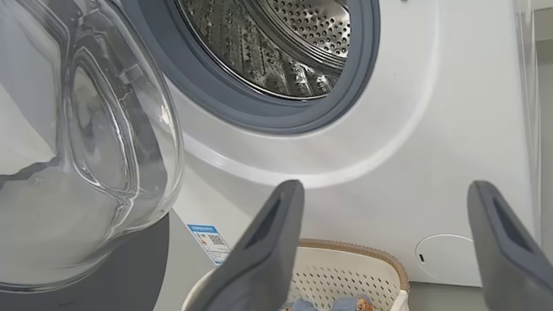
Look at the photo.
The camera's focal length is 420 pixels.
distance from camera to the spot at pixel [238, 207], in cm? 63.8 centimeters from the camera.
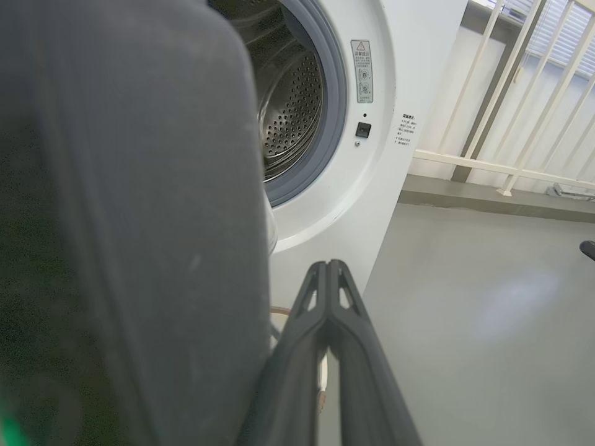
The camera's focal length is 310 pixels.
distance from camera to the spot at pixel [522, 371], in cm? 63.8 centimeters from the camera.
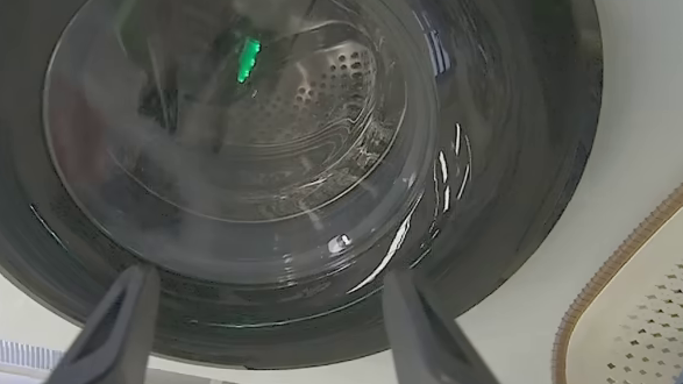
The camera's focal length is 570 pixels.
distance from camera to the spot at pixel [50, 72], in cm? 35.4 centimeters from the camera.
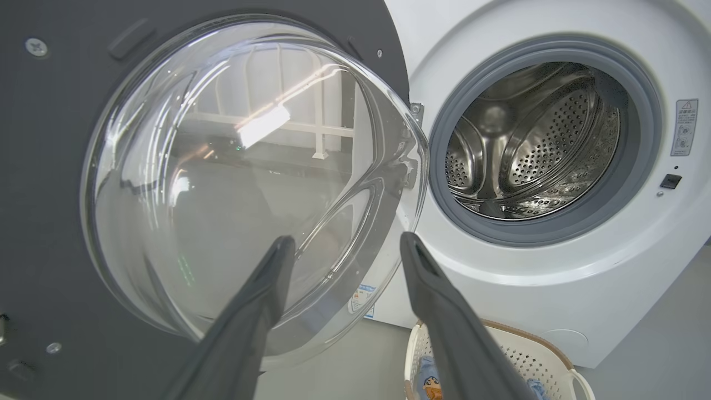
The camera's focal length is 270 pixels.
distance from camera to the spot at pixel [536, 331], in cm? 52.7 centimeters from the camera.
